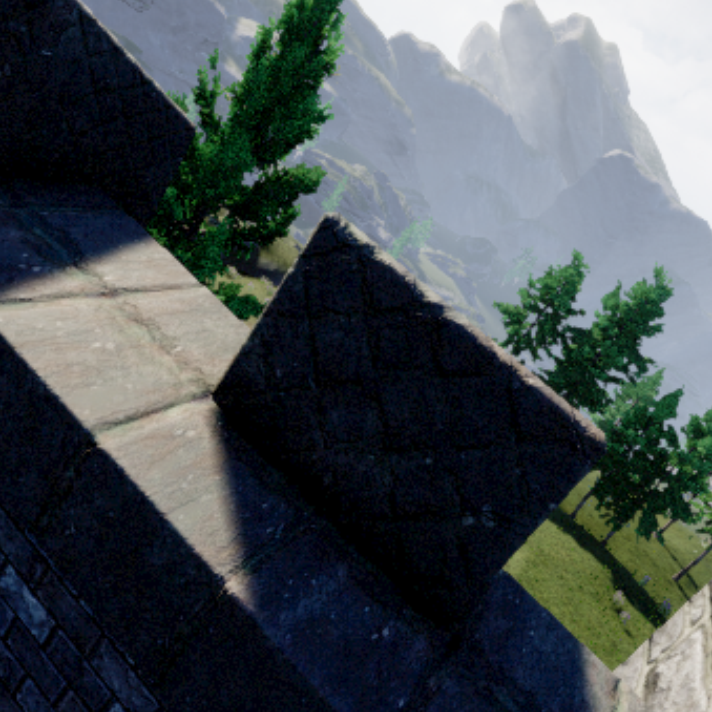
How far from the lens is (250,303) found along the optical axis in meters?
11.2

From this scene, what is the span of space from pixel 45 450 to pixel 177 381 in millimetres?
582

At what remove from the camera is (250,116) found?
32.0 ft

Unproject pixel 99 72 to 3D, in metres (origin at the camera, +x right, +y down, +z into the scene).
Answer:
(-1.31, -1.47, 3.41)

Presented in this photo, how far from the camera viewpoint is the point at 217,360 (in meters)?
3.23

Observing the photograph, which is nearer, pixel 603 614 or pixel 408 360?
pixel 408 360

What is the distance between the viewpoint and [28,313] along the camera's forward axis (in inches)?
108

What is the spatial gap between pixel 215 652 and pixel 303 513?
591 millimetres

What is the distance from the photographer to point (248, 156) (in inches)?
371

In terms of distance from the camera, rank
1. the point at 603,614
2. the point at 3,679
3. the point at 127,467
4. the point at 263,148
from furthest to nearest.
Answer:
the point at 603,614 → the point at 263,148 → the point at 3,679 → the point at 127,467

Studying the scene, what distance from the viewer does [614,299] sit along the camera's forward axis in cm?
3508

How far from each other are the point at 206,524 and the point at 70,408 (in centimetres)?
64

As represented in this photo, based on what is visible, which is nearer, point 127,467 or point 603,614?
point 127,467

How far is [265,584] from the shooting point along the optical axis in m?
2.34

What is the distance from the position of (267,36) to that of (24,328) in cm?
839

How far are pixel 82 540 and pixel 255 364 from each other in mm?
886

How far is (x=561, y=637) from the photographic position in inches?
119

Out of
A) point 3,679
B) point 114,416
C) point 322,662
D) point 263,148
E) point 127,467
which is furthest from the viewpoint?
point 263,148

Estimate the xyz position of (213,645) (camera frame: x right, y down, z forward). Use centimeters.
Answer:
(-46, 92, 232)

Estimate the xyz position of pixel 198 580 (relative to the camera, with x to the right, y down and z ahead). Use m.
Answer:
(-0.50, 0.71, 2.30)

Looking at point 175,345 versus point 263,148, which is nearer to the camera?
point 175,345

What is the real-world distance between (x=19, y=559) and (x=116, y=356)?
83 centimetres

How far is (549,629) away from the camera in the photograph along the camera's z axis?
302 cm
